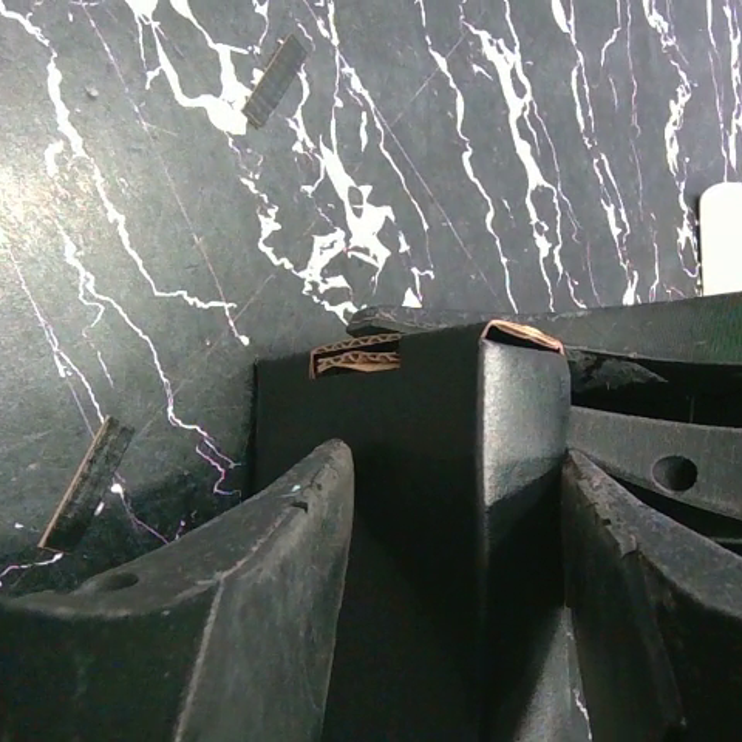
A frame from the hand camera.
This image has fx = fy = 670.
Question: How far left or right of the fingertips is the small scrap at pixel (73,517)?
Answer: left 8.2 centimeters

